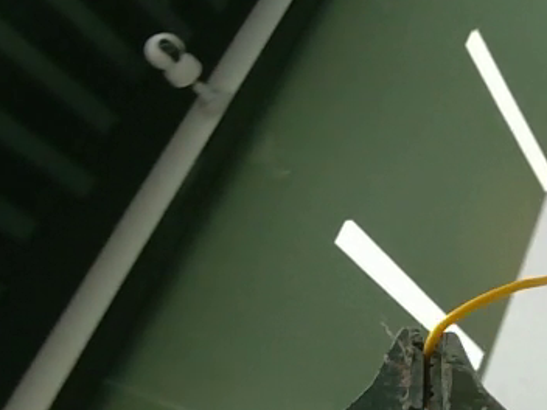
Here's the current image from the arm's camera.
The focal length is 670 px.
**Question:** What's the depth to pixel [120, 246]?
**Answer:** 1.58 meters.

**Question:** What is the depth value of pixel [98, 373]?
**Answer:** Around 1.46 meters.

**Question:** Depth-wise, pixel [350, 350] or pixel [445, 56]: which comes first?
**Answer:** That's pixel [350, 350].

